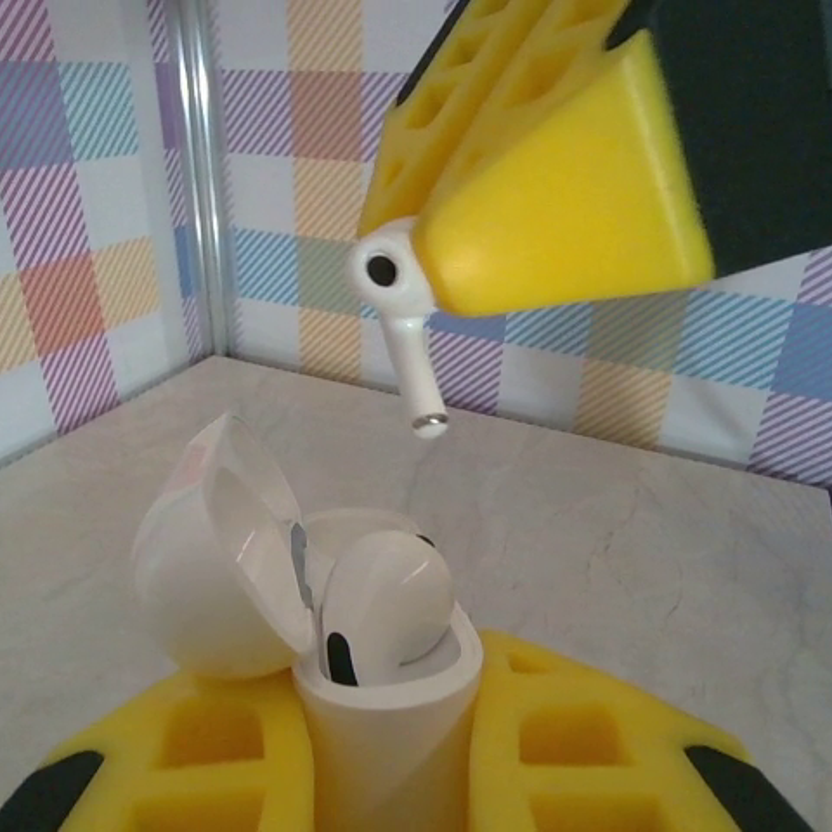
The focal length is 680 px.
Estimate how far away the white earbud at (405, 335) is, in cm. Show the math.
Actual size: about 3.0 cm
Endpoints: (376, 233), (435, 436)
Size in pixels = sqrt((435 - 376)^2 + (436 - 233)^2) = 211 px
Distance = focal length * actual size / size in pixels = 680 * 3.0 / 211 = 9.7 cm
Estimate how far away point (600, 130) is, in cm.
8.2
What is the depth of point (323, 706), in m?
0.066
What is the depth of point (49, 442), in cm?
67.9
